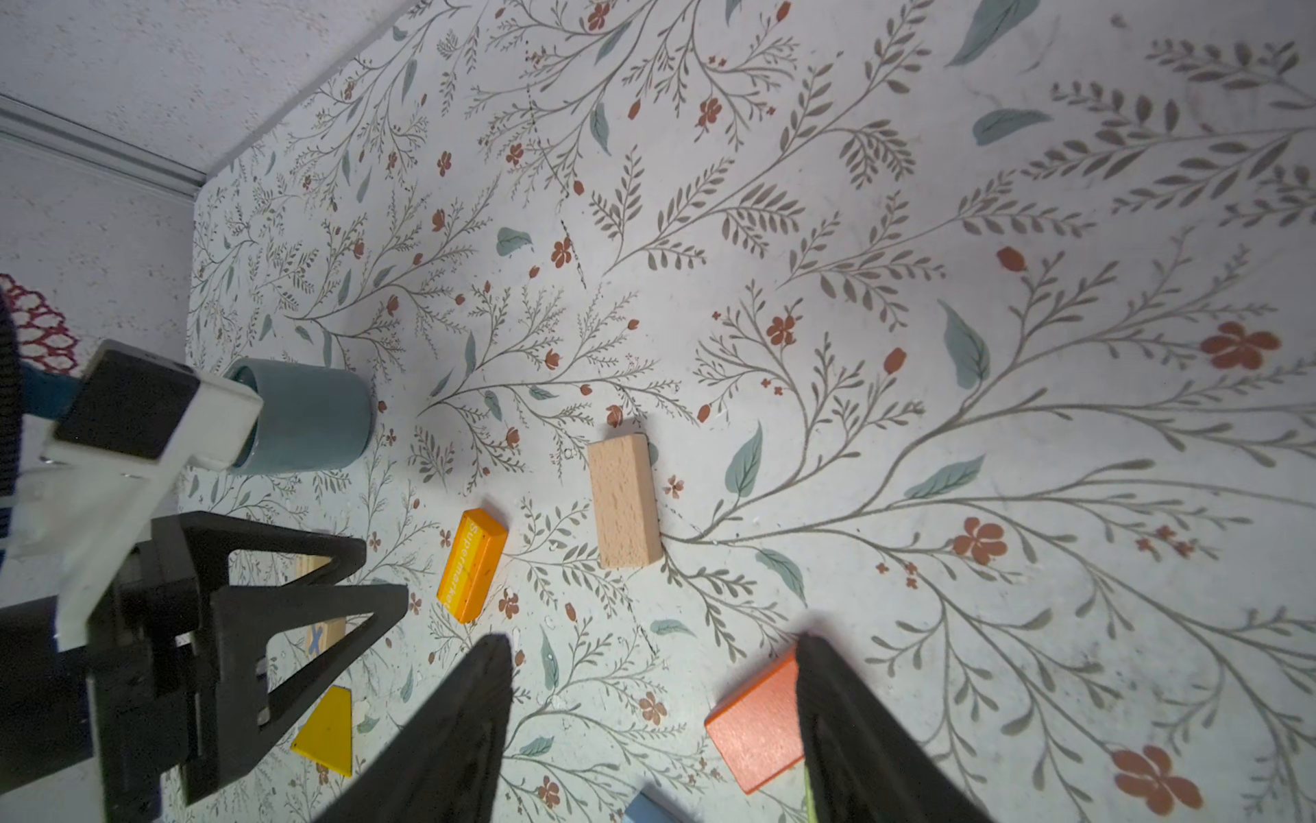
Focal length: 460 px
Query: one word, left or right: which side of the teal cup is the red-orange block at pixel (751, 724) on in the picture?
Result: Right
Query: In this wrist-camera image, is the teal cup farther from the camera than the red-orange block at pixel (751, 724) or closer to it?
Result: Farther
Query: Going by the photo, to move the red-orange block at pixel (751, 724) to where the yellow block at pixel (482, 538) is, would you go right or left?
Result: Left
Query: Is the plain natural wood block at pixel (619, 458) narrow enough to fit between gripper fingers opened all the way to 0.01 metres?
Result: No
